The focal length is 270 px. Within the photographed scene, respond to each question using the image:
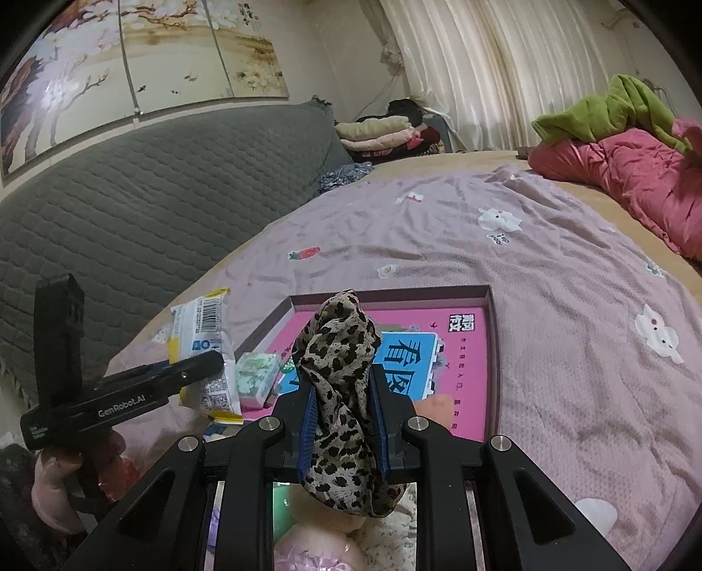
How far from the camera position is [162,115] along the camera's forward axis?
746mm

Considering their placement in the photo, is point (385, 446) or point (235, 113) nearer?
point (385, 446)

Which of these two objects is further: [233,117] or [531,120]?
[531,120]

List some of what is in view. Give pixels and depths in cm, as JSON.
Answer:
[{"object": "blue panel", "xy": [415, 360], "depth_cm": 27.4}, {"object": "leopard-print scrunchie", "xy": [342, 377], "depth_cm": 11.0}, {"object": "green tissue pack", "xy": [257, 374], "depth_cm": 28.8}]

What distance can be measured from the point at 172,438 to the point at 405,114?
107.47 inches

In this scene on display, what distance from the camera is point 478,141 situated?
81.49 inches

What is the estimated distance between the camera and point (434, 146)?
1658 mm

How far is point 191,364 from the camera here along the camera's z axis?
173mm

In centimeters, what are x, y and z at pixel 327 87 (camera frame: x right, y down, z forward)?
(-17.2, -199.0, 195.2)

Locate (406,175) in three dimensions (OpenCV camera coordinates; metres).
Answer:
(0.258, -0.542, 1.065)

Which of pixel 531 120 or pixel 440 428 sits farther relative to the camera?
pixel 531 120

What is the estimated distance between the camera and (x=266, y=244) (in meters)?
0.723

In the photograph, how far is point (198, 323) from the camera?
198 mm

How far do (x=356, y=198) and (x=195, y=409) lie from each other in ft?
2.655

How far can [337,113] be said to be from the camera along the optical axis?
2.072m

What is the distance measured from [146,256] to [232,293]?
1.086 ft

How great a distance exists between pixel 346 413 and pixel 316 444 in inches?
0.76

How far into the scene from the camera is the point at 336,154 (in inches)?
60.74
